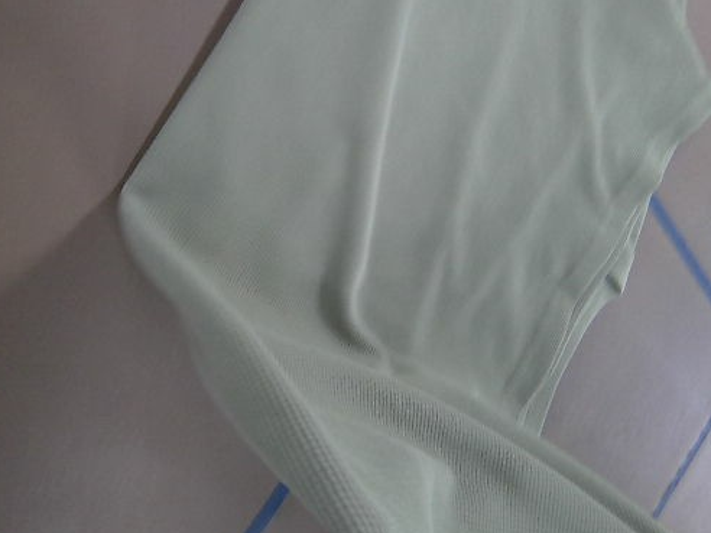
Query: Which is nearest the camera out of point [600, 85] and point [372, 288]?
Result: Point [372, 288].
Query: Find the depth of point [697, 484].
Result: 66.8 centimeters.
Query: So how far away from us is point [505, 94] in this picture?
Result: 40.8 centimeters.
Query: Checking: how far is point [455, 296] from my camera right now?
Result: 42.1 centimeters.
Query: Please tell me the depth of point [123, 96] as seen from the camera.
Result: 29.0 centimeters.
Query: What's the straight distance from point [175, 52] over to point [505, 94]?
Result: 20.4 centimeters.
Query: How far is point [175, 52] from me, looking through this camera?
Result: 29.8 centimeters.
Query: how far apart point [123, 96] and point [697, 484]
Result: 64.3 centimeters.
